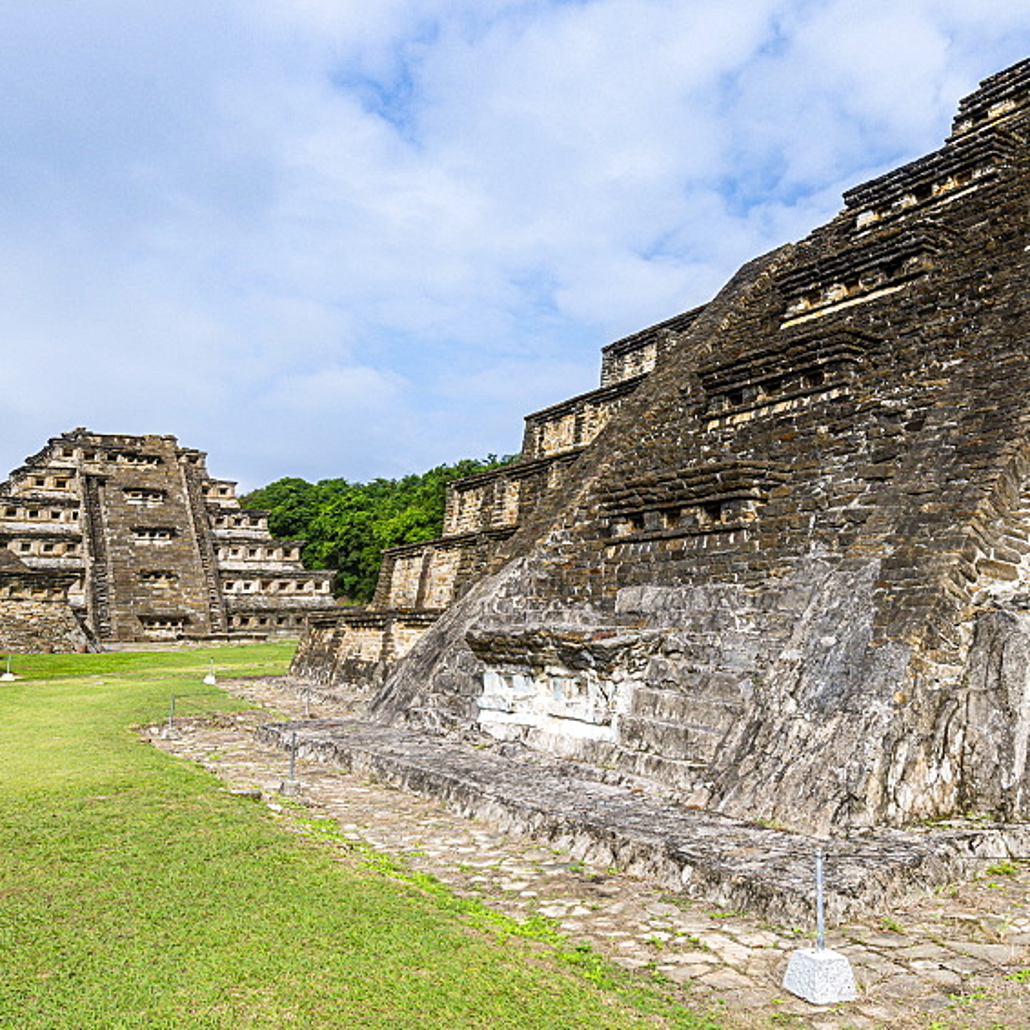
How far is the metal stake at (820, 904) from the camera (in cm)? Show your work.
Edge pixels: (820, 847), (819, 950)
True size: about 37.5 cm
Size in the image = sqrt((820 - 819)^2 + (950 - 847)^2) = 103 px
Focal length: about 980 px
Depth = focal length * true size / size in the image = 980 * 37.5 / 103 = 356.8 cm
